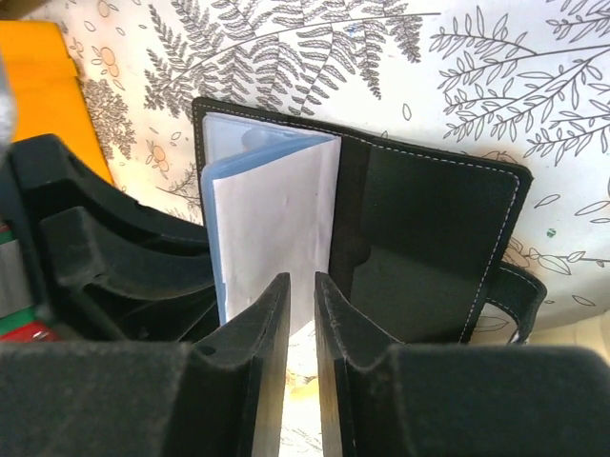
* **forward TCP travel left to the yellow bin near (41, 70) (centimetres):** 13
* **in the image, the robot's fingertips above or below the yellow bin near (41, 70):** below
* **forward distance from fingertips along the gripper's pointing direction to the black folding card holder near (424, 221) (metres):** 0.02
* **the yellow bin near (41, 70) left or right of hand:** left
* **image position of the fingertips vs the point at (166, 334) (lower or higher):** higher
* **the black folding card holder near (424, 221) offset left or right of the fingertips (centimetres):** right: 5
